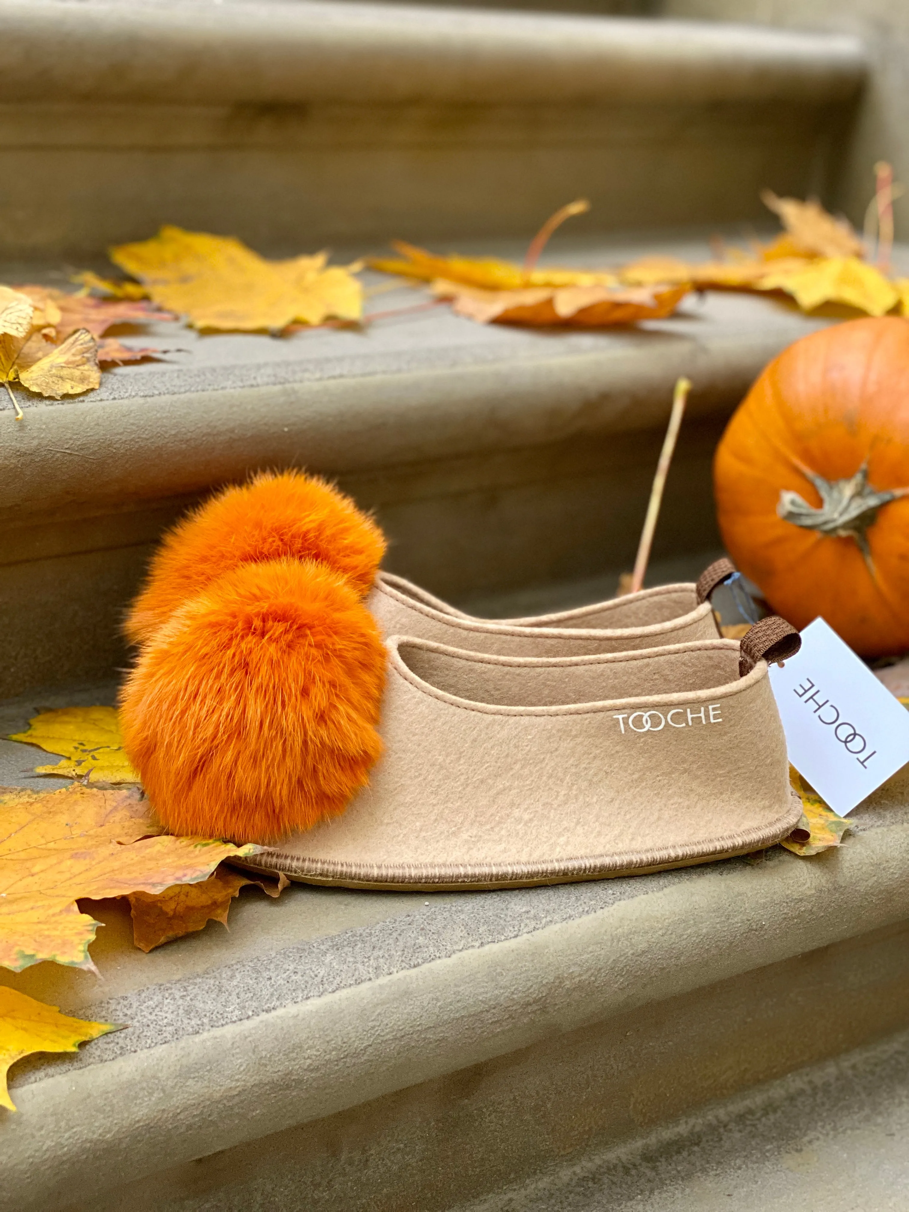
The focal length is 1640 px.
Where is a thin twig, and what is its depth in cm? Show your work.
Location: (661, 482)
Edge pixels: (634, 592), (685, 378)
Size in the image = √((685 − 634)² + (592 − 378)²) = 220 px
Actual size ≈ 10.4 cm
Depth = focal length × actual size / size in the image = 1640 × 10.4 / 220 = 77.5 cm
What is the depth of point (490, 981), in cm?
60.7
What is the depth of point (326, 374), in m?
0.73
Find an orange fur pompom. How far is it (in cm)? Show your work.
Location: (256, 704)
Edge pixels: (176, 833), (336, 573)
Size in the image = √((336 − 176)² + (833 − 573)²) = 305 px
Actual size ≈ 11.4 cm
Depth = focal length × actual size / size in the image = 1640 × 11.4 / 305 = 61.3 cm
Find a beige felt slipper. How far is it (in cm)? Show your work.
Location: (559, 769)
Edge pixels: (253, 861), (782, 730)
Size in the image = √((782 − 253)² + (861 − 730)²) = 545 px
Actual size ≈ 21.0 cm
Depth = focal length × actual size / size in the image = 1640 × 21.0 / 545 = 63.2 cm
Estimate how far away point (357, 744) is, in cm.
61.8
